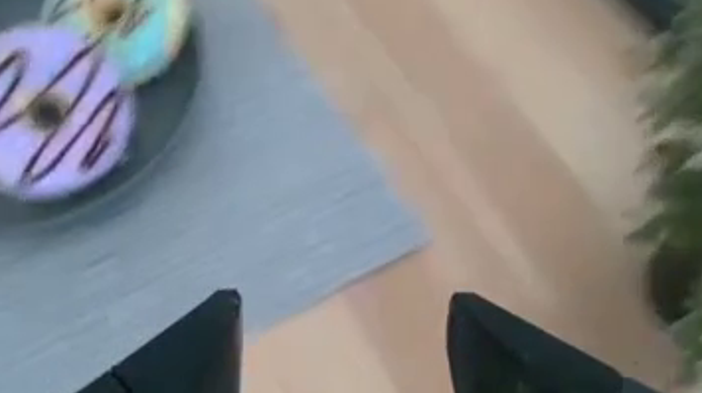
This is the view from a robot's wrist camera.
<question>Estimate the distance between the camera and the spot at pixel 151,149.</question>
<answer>I'd estimate 33 cm.</answer>
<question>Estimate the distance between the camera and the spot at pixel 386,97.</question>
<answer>I'd estimate 37 cm.</answer>
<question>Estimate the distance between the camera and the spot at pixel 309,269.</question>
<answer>I'd estimate 32 cm.</answer>
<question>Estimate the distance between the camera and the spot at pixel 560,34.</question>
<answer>I'd estimate 40 cm.</answer>
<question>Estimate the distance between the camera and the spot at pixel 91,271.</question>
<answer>I'd estimate 31 cm.</answer>
